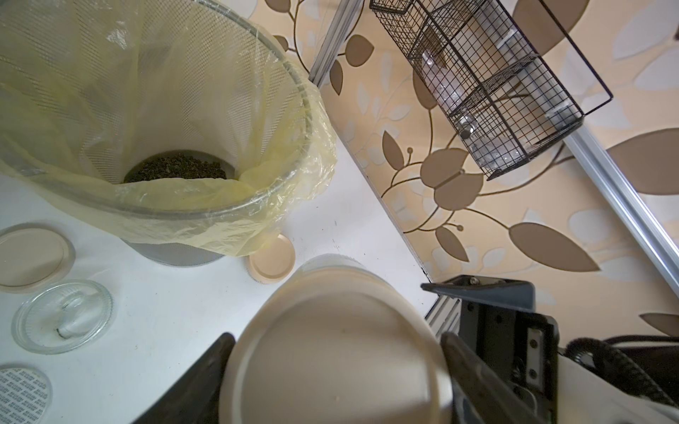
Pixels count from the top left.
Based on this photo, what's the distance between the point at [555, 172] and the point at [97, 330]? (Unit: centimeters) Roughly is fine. Somewhere around 78 centimeters.
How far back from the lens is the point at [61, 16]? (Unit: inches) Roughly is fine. It's roughly 8 inches from the lens.
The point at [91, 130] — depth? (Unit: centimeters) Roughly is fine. It's 29 centimeters away.
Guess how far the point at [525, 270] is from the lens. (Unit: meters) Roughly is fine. Depth: 0.54 meters.
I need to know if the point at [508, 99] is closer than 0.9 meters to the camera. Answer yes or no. yes
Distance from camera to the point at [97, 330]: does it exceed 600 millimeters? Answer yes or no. no
